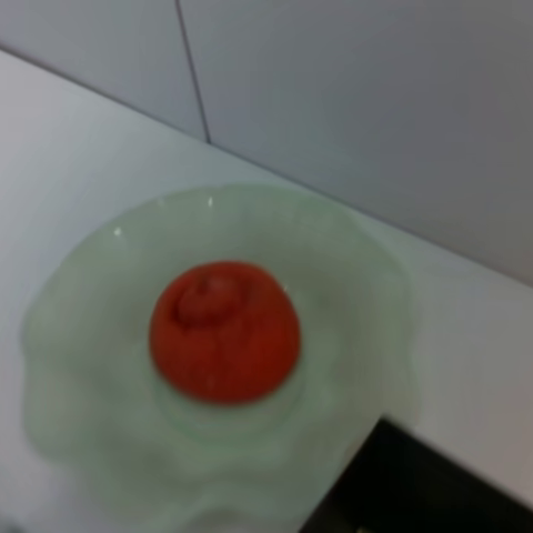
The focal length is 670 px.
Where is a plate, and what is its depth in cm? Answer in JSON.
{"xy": [73, 332], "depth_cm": 38.6}
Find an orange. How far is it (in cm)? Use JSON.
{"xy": [224, 330], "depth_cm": 36.3}
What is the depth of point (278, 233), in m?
0.43
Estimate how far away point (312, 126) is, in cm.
44.4
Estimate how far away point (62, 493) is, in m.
0.37
